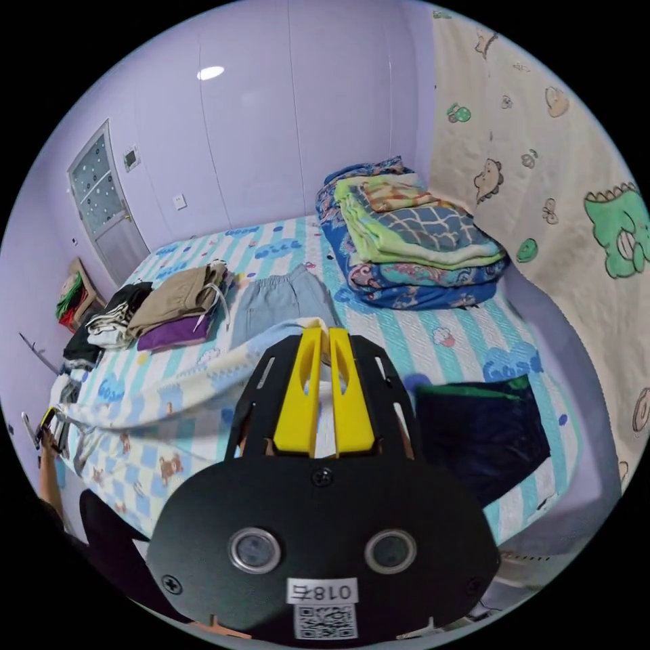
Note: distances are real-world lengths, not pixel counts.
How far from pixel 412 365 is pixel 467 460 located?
0.839ft

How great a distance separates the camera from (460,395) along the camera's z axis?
34.8 cm

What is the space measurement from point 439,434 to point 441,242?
1.648 feet

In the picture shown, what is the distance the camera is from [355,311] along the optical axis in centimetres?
55.9

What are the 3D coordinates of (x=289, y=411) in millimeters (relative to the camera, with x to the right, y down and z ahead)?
(-15, 31, 69)

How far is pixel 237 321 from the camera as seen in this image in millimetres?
486

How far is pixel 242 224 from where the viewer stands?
111.3 centimetres

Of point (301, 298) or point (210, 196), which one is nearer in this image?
point (301, 298)

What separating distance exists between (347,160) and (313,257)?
28.27 inches

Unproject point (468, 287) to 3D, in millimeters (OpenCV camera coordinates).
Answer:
(449, -140, 500)

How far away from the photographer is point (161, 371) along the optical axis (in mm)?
451

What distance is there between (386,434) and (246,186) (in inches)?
54.33

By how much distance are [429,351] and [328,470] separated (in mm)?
494

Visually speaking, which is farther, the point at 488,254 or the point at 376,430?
the point at 488,254

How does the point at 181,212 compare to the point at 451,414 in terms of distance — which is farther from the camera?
the point at 181,212

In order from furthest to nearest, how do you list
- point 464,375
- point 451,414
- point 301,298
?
point 301,298
point 464,375
point 451,414

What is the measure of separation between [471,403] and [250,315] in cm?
60.6

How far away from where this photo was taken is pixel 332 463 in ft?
0.160

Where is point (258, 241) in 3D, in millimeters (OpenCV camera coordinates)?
(-378, -489, 929)

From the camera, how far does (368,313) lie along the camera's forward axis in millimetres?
553

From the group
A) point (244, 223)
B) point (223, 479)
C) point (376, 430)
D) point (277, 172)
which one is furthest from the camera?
point (244, 223)

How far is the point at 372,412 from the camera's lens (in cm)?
6.9

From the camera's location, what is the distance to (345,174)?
866 millimetres
